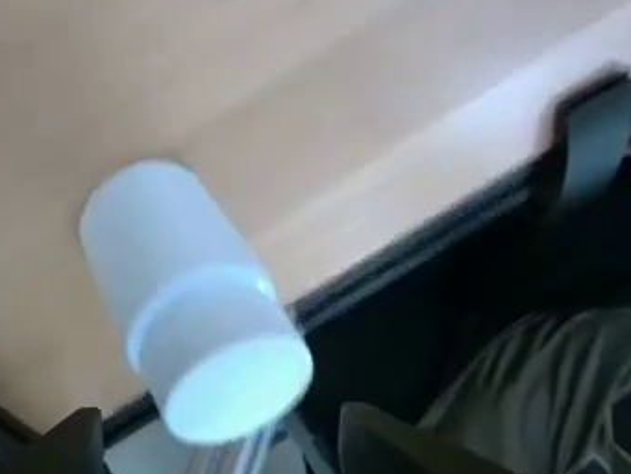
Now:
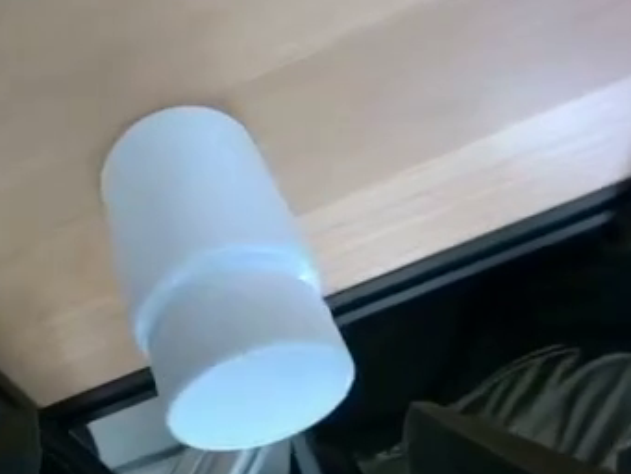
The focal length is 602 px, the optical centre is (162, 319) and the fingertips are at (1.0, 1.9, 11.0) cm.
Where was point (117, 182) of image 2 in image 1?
[92, 237]
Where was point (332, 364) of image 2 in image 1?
[291, 352]
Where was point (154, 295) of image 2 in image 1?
[138, 320]
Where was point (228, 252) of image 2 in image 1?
[192, 277]
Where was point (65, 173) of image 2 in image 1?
[48, 237]
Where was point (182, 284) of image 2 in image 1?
[159, 308]
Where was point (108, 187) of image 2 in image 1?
[86, 242]
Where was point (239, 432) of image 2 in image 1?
[225, 423]
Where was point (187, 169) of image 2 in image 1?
[150, 215]
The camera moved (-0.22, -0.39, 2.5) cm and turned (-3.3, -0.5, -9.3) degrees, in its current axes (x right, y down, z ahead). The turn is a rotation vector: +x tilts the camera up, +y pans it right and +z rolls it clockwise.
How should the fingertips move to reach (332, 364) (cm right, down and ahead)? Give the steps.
In image 1: (291, 352)
Lens distortion: small
With the camera's turn undone = (291, 352) rotated by (3.3, 0.5, 9.3) degrees = (292, 338)
Disparity in x = 292 − 332 = -40 px
Pixels from centre = 292 − 162 = 130 px
Depth = (focal length × move right − pixels from centre × move ahead) ÷ disparity = (602 × (-0.22) − 130 × 2.5) ÷ (-40) = (-132.44 − 325) ÷ (-40) = -457.44 ÷ (-40) = 11.4 cm
Right of the camera = (x − centre x) × depth ÷ focal length = (332 − 162) × 11.4 ÷ 602 = 3.2 cm
Down from the camera = (y − centre y) × depth ÷ focal length = (364 − 319) × 11.4 ÷ 602 = 0.9 cm
Offset = (right, down, depth) − fingertips = (3.2, 0.9, 11.4) − (1.0, 1.9, 11.0) = (2.2, -1.0, 0.4) cm
Would closing now pinch that exact spot? maybe
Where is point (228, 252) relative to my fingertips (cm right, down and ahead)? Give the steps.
In image 1: (192, 277)
Lens distortion: small
With the camera's turn undone = (192, 277) rotated by (3.3, 0.5, 9.3) degrees = (207, 248)
Disparity in x = 207 − 228 = -21 px
Pixels from centre = 207 − 162 = 45 px
Depth = (focal length × move right − pixels from centre × move ahead) ÷ disparity = (602 × (-0.22) − 45 × 2.5) ÷ (-21) = (-132.44 − 112.5) ÷ (-21) = -244.94 ÷ (-21) = 11.7 cm
Right of the camera = (x − centre x) × depth ÷ focal length = (228 − 162) × 11.7 ÷ 602 = 1.3 cm
Down from the camera = (y − centre y) × depth ÷ focal length = (252 − 319) × 11.7 ÷ 602 = -1.3 cm
Offset = (right, down, depth) − fingertips = (1.3, -1.3, 11.7) − (1.0, 1.9, 11.0) = (0.3, -3.2, 0.7) cm
Would closing now pinch that exact spot? no
